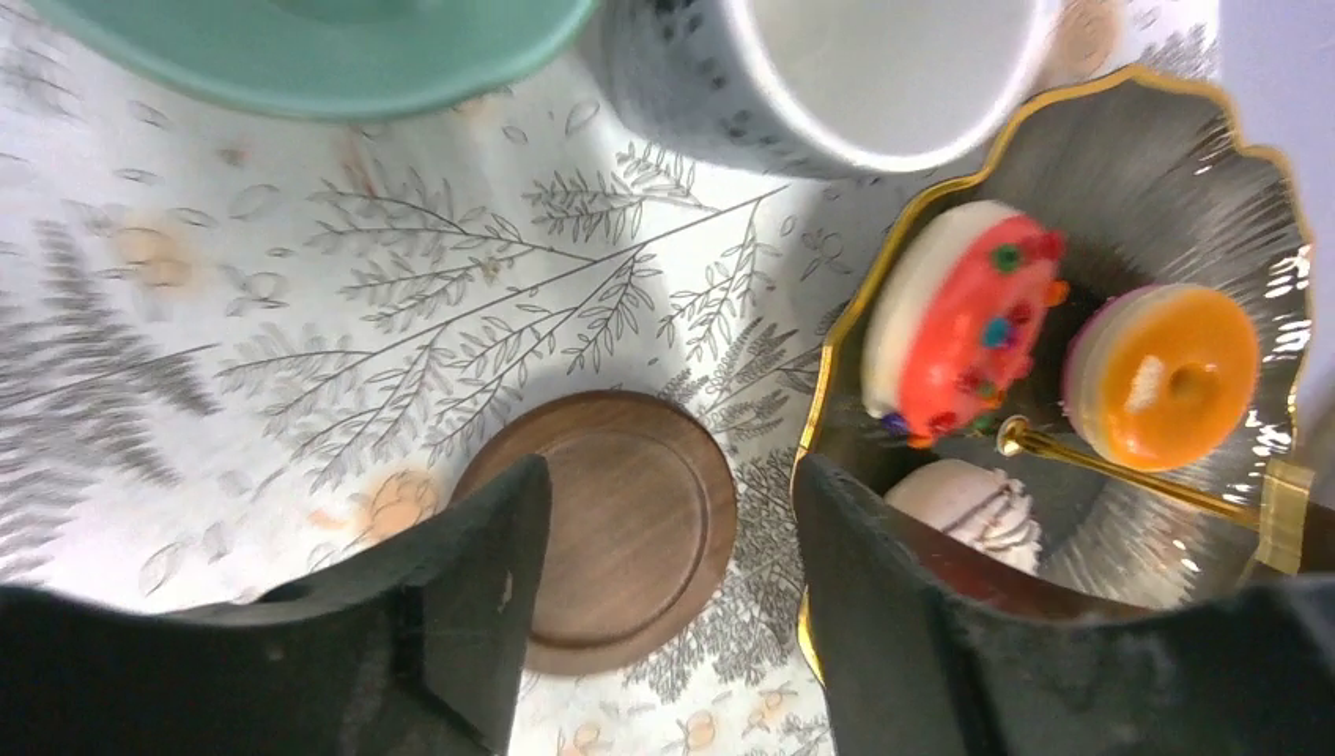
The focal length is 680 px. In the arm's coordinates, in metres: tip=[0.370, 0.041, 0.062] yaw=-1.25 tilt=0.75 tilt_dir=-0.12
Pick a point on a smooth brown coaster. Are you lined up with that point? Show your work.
Smooth brown coaster: pixel (641, 479)
Where the gripper would land if lowered vertically: (608, 417)
Offset right in the picture ≈ 0.010 m
Offset up in the picture ≈ -0.020 m
Picture right, in the arm's axes = (cos(yaw), sin(yaw)) = (cos(-1.25), sin(-1.25)) = (0.315, -0.949)
Picture up, in the arm's axes = (-sin(yaw), cos(yaw)) = (0.949, 0.315)
Move = offset right * picture right + offset up * picture up = 0.010 * (0.315, -0.949) + (-0.020) * (0.949, 0.315) = (-0.016, -0.016) m
Goal = tip + move = (0.370, 0.041) + (-0.016, -0.016) = (0.354, 0.025) m
Length of the move = sqrt((-0.016)^2 + (-0.016)^2) = 0.023 m
Lined up (within 0.02 m)? 0.023 >= 0.02, so no
